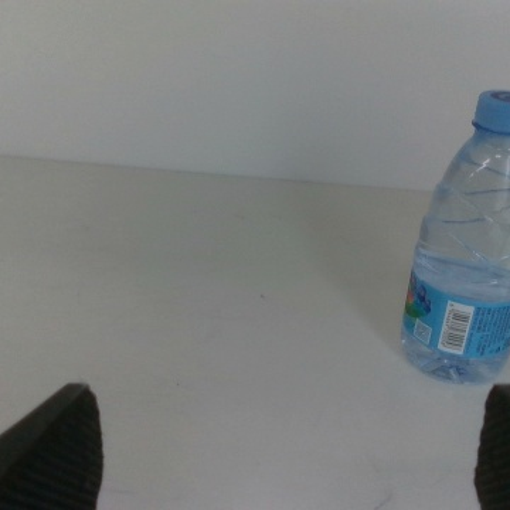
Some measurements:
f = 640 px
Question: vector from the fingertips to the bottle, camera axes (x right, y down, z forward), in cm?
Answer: (11.1, -4.0, 22.7)

